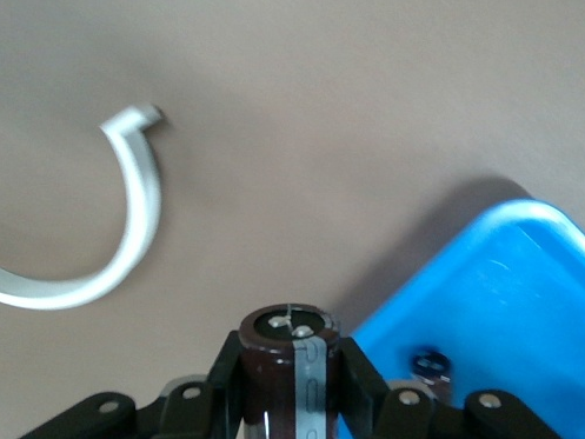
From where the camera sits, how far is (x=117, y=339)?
0.355m

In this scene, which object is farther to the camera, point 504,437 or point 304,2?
point 304,2

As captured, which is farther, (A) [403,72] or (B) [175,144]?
(B) [175,144]

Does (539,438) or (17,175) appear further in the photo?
(17,175)

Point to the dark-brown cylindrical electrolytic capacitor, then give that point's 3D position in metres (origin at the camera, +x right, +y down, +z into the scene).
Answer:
(290, 390), at (0.000, 0.048, 0.131)

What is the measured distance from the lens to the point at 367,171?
294 mm

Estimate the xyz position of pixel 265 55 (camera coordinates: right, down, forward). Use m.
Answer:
(-0.016, -0.100, 0.277)

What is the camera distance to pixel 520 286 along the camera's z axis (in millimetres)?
309

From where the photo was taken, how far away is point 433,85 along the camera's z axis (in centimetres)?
27.3

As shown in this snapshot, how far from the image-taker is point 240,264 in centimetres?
32.5

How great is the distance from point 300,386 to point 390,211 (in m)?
0.190

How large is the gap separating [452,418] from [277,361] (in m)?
0.048

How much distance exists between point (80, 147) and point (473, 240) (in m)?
0.259

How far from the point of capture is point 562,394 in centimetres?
33.6

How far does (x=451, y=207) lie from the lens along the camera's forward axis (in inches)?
11.70

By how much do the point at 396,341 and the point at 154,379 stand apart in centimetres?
18.7

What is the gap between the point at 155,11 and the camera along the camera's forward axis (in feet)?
0.901

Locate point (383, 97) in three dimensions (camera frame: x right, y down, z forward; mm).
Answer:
(57, -76, 278)
